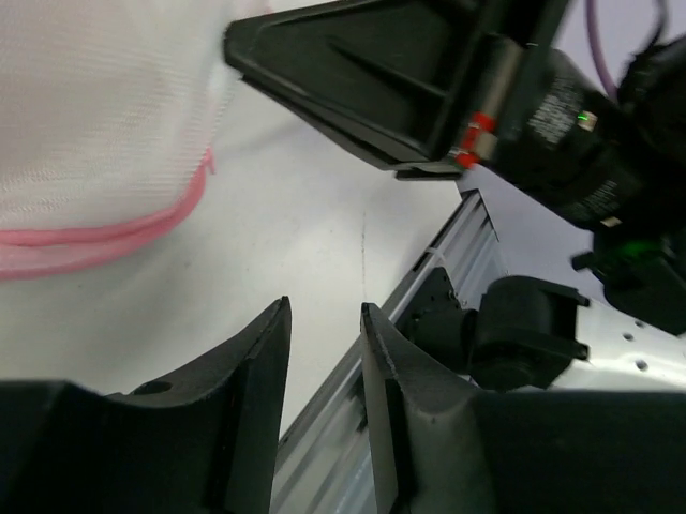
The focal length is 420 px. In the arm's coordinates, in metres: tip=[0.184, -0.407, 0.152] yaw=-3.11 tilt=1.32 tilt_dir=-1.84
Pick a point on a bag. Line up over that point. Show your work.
Bag: pixel (115, 88)
Where the gripper would land: (146, 335)
Gap right in the image ≈ -0.079 m
Gap up in the image ≈ 0.049 m
Image right, in the arm's axes = (cos(yaw), sin(yaw)) = (cos(-3.11), sin(-3.11)) = (-1.000, -0.032)
Image up, in the arm's axes = (-sin(yaw), cos(yaw)) = (0.032, -1.000)
Move = gap right × image right + gap up × image up = -0.079 × (-1.000, -0.032) + 0.049 × (0.032, -1.000) = (0.081, -0.046) m
New position = tip + move = (0.184, -0.407) + (0.081, -0.046) = (0.265, -0.453) m
Distance to move = √(0.081² + (-0.046)²) = 0.093 m
Lined up to begin with (within 0.02 m)? 0.093 ≥ 0.02, so no
